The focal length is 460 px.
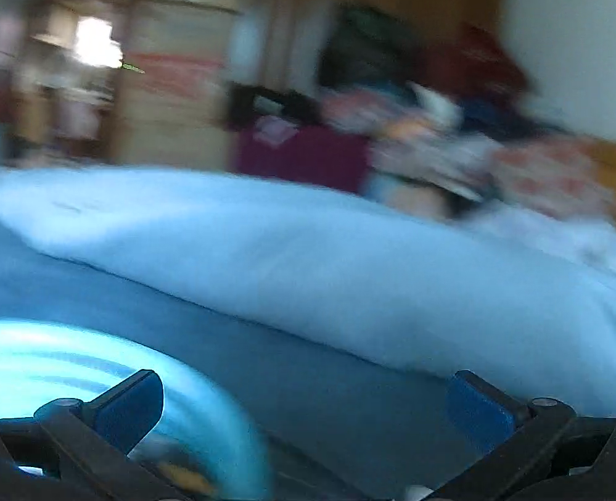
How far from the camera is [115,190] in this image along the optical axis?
95.3 cm

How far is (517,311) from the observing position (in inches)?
26.70

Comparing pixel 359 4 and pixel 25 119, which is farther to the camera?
pixel 25 119

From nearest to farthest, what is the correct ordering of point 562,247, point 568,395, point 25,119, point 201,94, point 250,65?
point 568,395, point 562,247, point 201,94, point 250,65, point 25,119

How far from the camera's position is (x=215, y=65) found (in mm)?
1715

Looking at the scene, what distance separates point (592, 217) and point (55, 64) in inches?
179.33

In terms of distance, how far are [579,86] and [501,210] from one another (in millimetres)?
805

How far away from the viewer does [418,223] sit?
834 millimetres

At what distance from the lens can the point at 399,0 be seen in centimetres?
207.1

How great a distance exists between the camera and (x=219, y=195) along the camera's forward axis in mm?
921

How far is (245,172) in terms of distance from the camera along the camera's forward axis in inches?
67.72

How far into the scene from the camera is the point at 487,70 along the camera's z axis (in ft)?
5.994

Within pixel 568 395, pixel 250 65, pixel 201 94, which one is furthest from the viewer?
pixel 250 65

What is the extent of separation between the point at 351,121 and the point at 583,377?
1.389 metres

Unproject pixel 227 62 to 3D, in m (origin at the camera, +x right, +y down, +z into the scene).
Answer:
(-0.324, -0.766, 1.749)

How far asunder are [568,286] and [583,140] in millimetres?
1067

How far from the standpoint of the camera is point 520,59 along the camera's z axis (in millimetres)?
2022

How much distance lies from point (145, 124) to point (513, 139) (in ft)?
4.651

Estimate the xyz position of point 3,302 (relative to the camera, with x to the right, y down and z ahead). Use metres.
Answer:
(-0.510, 0.082, 0.649)

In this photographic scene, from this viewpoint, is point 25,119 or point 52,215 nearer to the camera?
point 52,215

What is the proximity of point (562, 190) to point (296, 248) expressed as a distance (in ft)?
3.578

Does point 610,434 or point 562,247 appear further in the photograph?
point 562,247

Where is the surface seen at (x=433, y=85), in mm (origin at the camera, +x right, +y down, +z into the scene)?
(548, -723, 1878)
